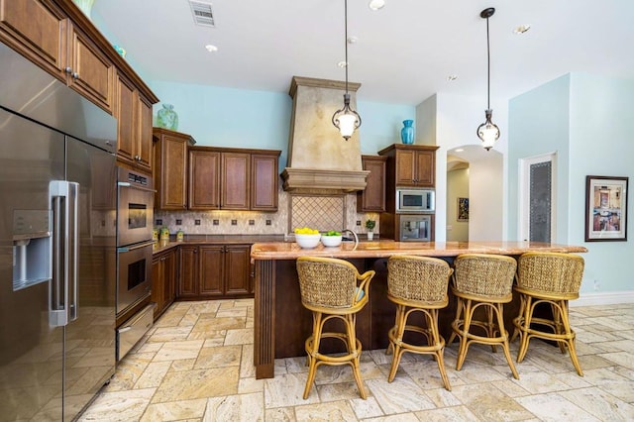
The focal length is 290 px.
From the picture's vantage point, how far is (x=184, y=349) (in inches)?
110

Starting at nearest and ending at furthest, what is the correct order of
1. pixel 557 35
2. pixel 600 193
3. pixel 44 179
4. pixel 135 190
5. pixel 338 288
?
pixel 44 179 < pixel 338 288 < pixel 135 190 < pixel 557 35 < pixel 600 193

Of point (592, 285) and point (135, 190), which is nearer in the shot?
point (135, 190)

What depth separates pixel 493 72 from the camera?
167 inches

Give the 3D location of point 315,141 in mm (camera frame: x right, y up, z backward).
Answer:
(-24, 1132, -4625)

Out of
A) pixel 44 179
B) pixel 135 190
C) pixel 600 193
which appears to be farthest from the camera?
pixel 600 193

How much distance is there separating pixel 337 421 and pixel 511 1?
3961mm

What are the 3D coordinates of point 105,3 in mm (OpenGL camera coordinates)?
(-2151, 2111, -2902)

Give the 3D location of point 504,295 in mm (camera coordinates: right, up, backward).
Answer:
(1537, -693, -2336)

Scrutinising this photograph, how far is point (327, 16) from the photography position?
304cm

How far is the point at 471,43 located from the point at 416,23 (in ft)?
2.87

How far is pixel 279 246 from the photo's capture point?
2.61m

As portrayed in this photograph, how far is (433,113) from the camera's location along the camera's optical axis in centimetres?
514

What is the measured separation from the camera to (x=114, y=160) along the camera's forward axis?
222 centimetres

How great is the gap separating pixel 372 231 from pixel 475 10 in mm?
3555

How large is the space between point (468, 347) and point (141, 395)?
2.74 meters

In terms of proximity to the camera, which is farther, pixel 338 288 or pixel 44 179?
pixel 338 288

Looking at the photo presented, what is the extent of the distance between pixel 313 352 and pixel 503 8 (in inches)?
147

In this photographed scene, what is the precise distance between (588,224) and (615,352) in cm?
217

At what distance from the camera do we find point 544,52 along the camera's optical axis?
12.1 feet

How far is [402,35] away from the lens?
11.0ft

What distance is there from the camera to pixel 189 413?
6.21 ft
